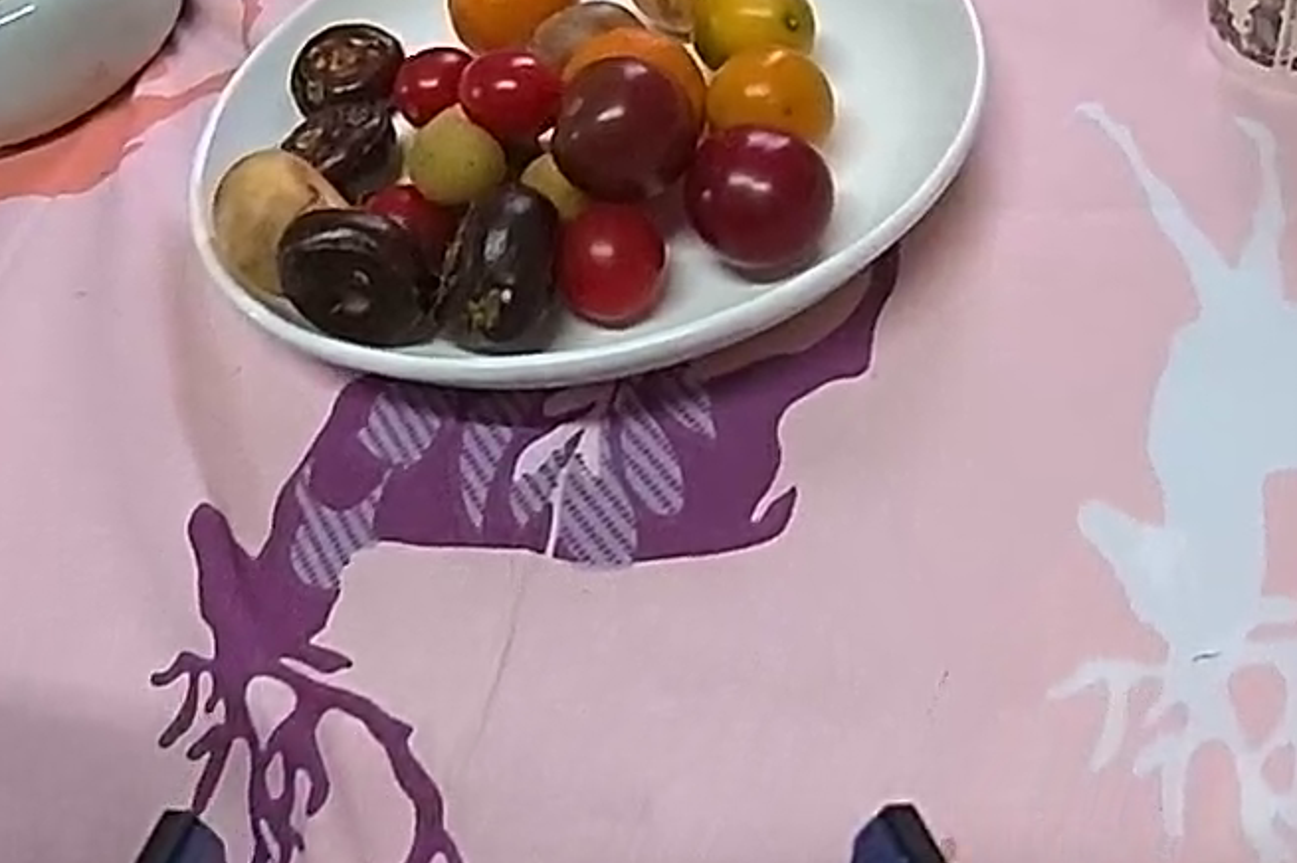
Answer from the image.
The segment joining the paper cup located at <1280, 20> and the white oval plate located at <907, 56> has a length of 12.5 centimeters.
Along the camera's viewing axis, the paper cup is 30.8 centimeters out.
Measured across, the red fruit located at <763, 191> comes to 3.8 centimeters.
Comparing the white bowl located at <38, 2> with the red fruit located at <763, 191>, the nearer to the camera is the red fruit.
